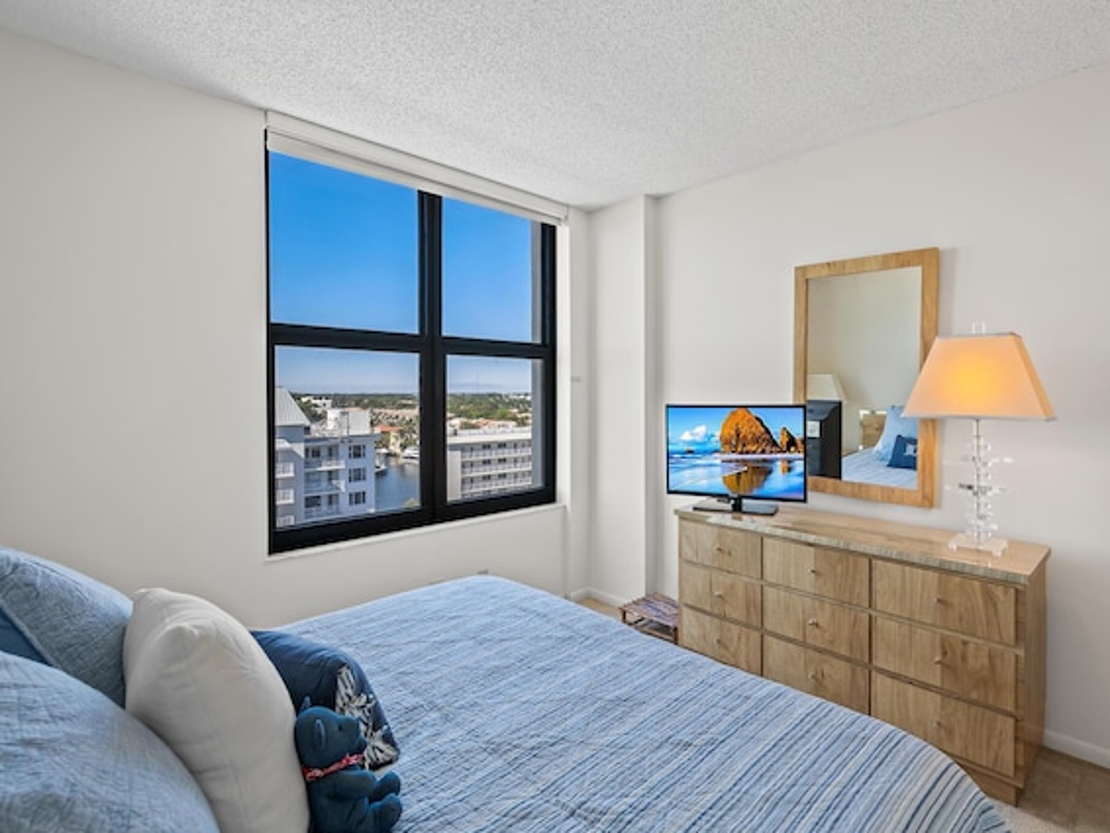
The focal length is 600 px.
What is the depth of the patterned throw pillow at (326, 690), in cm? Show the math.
Endpoints: (252, 632), (396, 761)
Real size ≈ 40.0 cm
Size in pixels = √((396 - 252)² + (761 - 632)²) = 193 px
Distance = focal length × real size / size in pixels = 600 × 40.0 / 193 = 124.4 cm
